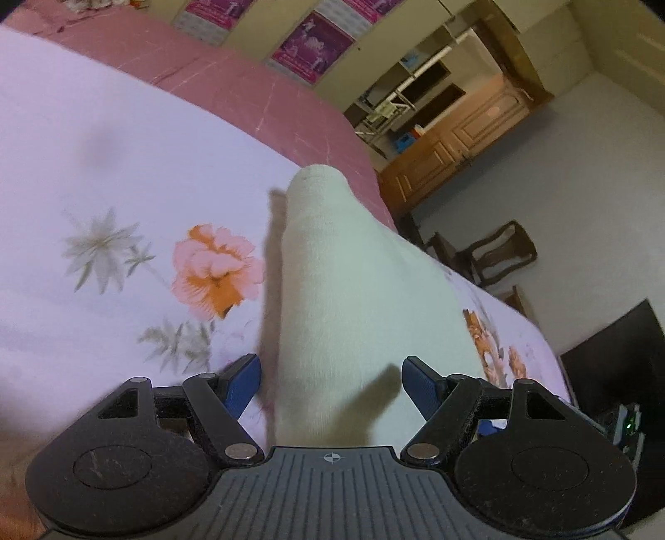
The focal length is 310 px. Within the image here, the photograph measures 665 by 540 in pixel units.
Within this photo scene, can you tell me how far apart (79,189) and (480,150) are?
9.252 ft

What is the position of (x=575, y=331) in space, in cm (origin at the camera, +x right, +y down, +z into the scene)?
(159.4, 30.9, 156.1)

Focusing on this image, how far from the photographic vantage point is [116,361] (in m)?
0.106

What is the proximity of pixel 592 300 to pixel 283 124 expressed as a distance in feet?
6.771

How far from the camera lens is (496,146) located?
2.462 meters

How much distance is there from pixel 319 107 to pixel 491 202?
1.714 metres

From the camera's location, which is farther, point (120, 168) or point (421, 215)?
point (421, 215)

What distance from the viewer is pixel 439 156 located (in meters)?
2.730

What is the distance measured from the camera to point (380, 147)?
4434 millimetres

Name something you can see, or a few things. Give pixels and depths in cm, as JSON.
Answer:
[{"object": "pink bedspread", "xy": [249, 83], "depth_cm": 107.1}, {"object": "door", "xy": [457, 141], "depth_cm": 257.4}, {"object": "wooden chair", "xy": [491, 254], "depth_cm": 222.2}]

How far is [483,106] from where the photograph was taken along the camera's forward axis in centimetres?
244.5

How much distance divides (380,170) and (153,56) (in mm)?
3145

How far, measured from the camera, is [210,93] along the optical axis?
0.815m

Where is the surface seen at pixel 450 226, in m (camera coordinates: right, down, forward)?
(1.071, -0.518, 2.645)

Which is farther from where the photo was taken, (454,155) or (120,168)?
(454,155)

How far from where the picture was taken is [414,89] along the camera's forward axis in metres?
5.083

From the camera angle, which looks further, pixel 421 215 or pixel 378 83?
pixel 421 215

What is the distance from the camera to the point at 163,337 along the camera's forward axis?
0.129m
